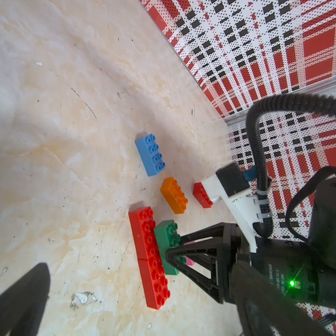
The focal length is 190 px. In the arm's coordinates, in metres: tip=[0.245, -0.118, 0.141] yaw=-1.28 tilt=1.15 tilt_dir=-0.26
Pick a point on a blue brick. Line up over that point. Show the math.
Blue brick: pixel (150, 154)
Going straight down, the gripper lands at: (33, 266)
Error right in the image: about 0.147 m
Error up in the image: about 0.155 m
Image right, in the arm's axes = (cos(yaw), sin(yaw)) = (cos(-1.28), sin(-1.28)) = (0.287, -0.958)
Image up, in the arm's axes = (-sin(yaw), cos(yaw)) = (0.958, 0.287)
Move = error right * image right + error up * image up = 0.147 * (0.287, -0.958) + 0.155 * (0.958, 0.287) = (0.191, -0.096) m
Goal = tip + move = (0.245, -0.118) + (0.191, -0.096) = (0.436, -0.214) m
Distance to move = sqrt(0.191^2 + (-0.096)^2) = 0.214 m
Already lined up (within 0.02 m)? 0.214 >= 0.02, so no
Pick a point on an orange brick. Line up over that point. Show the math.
Orange brick: pixel (174, 195)
Going straight down, the gripper lands at: (33, 266)
Error right in the image: about 0.219 m
Error up in the image: about 0.105 m
Image right, in the arm's axes = (cos(yaw), sin(yaw)) = (cos(-1.28), sin(-1.28)) = (0.287, -0.958)
Image up, in the arm's axes = (-sin(yaw), cos(yaw)) = (0.958, 0.287)
Move = error right * image right + error up * image up = 0.219 * (0.287, -0.958) + 0.105 * (0.958, 0.287) = (0.163, -0.180) m
Goal = tip + move = (0.245, -0.118) + (0.163, -0.180) = (0.408, -0.298) m
Distance to move = sqrt(0.163^2 + (-0.180)^2) = 0.243 m
Already lined up (within 0.02 m)? 0.243 >= 0.02, so no
